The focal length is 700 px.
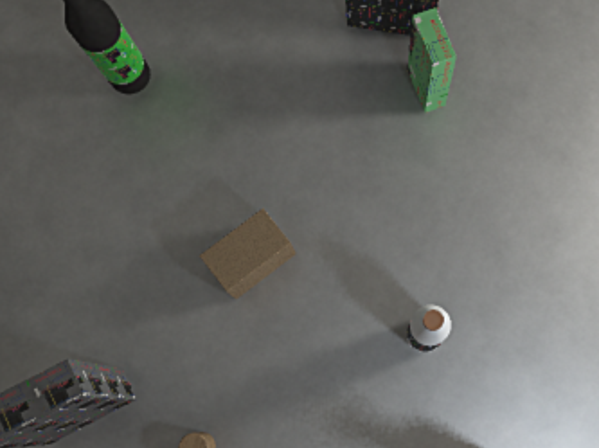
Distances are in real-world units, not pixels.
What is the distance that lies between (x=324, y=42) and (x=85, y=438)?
0.817m

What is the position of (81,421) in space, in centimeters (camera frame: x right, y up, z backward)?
(-34.7, -31.9, -113.8)

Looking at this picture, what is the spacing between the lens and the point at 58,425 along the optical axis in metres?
1.077

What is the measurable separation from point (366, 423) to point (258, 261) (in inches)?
12.77

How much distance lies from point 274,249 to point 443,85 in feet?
1.308

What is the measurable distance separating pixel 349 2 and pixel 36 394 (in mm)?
815

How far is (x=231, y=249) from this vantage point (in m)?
1.157

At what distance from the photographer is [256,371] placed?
1.180m

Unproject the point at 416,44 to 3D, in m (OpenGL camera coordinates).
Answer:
(0.195, 0.295, -1.164)

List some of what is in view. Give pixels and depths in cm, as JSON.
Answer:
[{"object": "bottle", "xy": [99, 35], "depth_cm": 115.9}]

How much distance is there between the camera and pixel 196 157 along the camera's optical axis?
1.295 metres

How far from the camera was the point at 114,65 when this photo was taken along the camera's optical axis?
1241 mm

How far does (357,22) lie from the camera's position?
4.311ft

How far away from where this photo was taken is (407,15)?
49.40 inches

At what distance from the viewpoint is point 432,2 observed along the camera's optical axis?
3.944 feet
